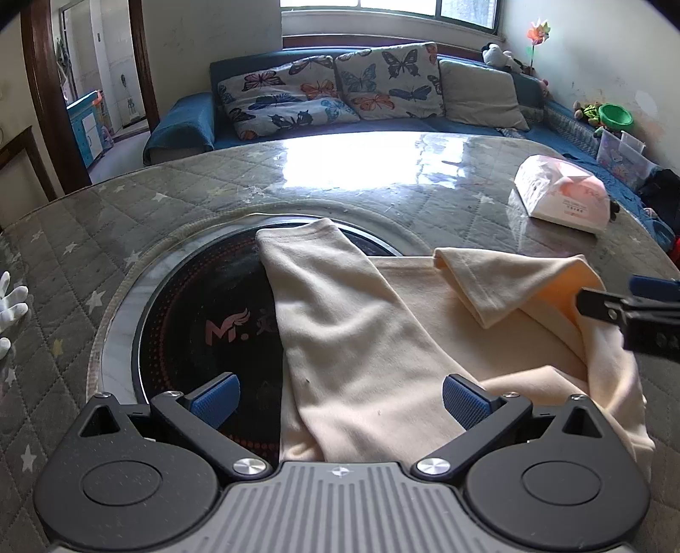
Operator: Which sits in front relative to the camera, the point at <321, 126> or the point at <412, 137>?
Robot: point at <412, 137>
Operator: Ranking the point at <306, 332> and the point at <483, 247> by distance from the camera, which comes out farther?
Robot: point at <483, 247>
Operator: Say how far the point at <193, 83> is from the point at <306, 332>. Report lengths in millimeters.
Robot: 1855
